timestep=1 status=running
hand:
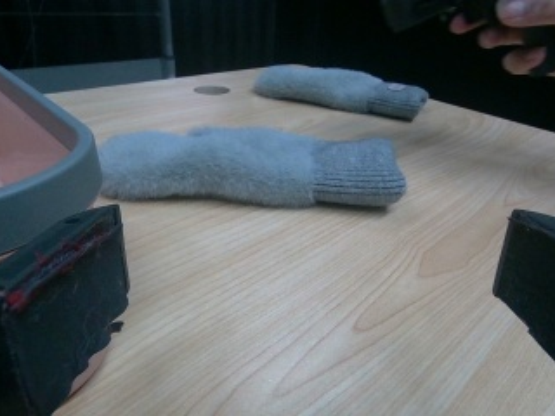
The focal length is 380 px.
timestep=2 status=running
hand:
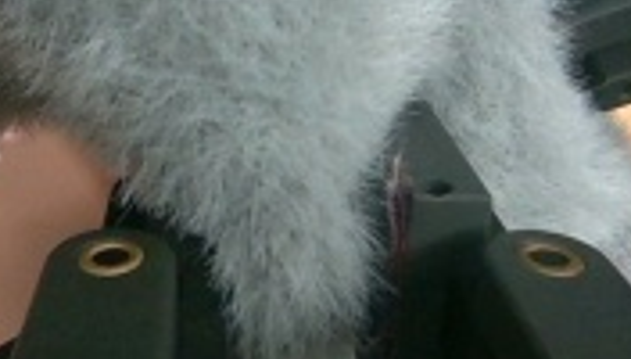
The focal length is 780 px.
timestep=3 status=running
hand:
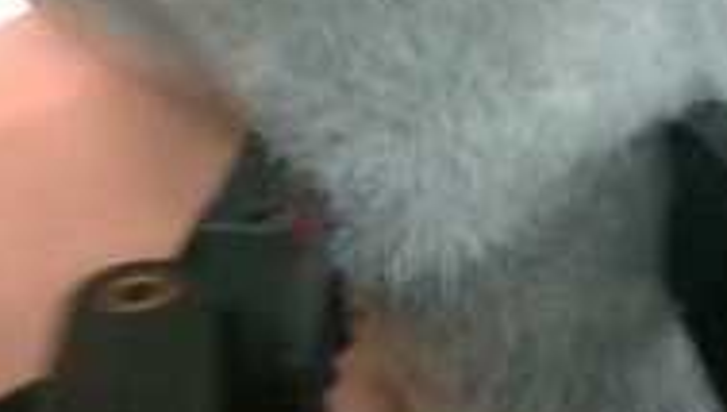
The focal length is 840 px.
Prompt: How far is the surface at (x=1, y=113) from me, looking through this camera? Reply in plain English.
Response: It's 14.0 centimetres away.

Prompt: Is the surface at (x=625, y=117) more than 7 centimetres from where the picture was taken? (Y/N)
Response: Y

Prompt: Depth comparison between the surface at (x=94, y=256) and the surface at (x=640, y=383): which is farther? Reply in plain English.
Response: Probably the surface at (x=94, y=256).

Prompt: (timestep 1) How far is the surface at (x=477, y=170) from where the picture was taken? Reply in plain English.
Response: I'd estimate 34.1 centimetres.

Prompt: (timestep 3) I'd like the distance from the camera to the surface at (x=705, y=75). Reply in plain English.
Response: Roughly 8.9 centimetres from the viewpoint.

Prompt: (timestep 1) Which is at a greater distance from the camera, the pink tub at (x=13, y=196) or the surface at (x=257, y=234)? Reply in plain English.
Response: The surface at (x=257, y=234) is further away.

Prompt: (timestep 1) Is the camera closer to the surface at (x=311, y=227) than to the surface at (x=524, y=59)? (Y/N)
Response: Y

